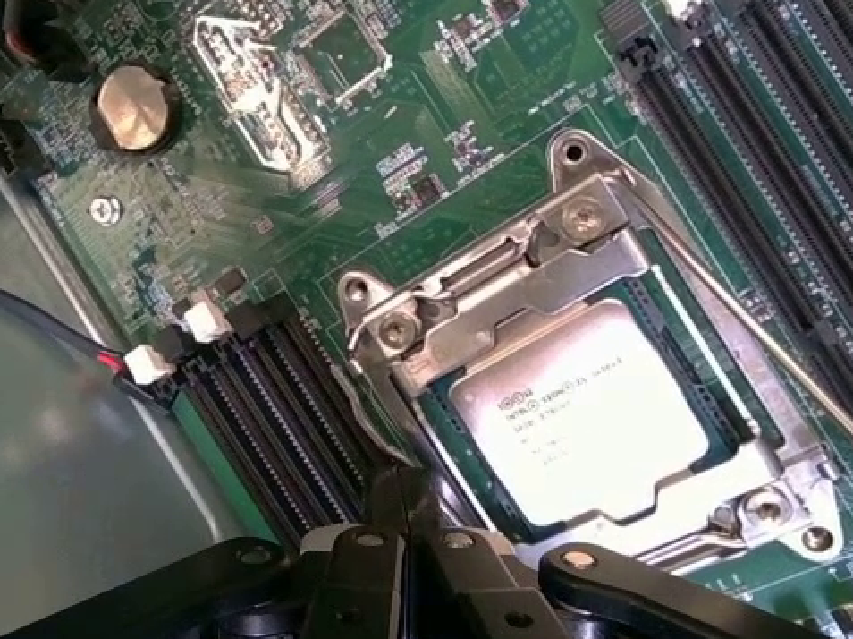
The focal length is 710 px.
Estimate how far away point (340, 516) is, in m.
0.175
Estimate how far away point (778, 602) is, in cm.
14.9
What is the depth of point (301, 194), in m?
0.165
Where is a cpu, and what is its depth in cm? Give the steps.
Pixel: (585, 407)
Endpoints: (531, 341), (639, 510)
Apparent size = √((639 - 531)² + (510 - 341)²) = 201 px
True size ≈ 4.3 cm
Distance from the camera = focal length · true size / apparent size = 710 · 4.3 / 201 = 15.2 cm
